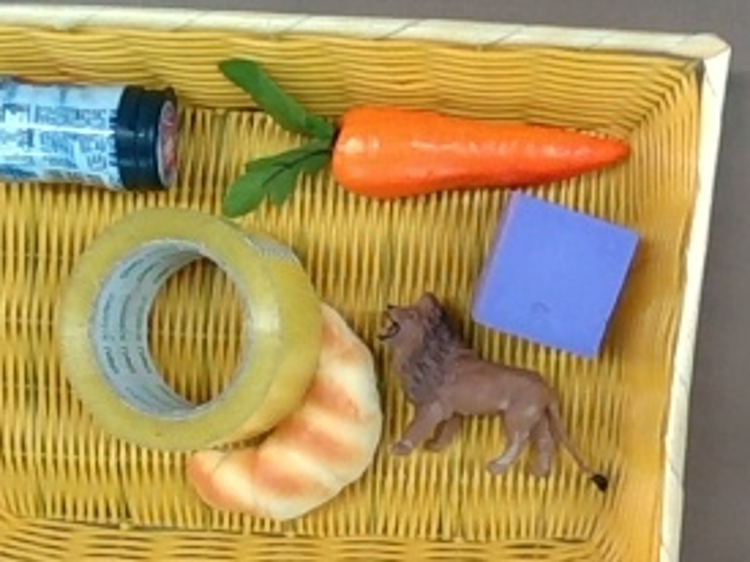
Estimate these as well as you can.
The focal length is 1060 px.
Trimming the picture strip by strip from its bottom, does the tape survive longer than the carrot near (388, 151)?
No

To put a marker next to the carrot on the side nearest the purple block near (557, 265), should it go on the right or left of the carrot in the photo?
Right

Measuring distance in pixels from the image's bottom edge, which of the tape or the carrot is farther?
The carrot

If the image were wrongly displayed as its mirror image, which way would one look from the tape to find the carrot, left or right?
Left

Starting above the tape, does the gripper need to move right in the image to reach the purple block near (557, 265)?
Yes

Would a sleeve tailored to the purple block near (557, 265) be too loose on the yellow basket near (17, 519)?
No

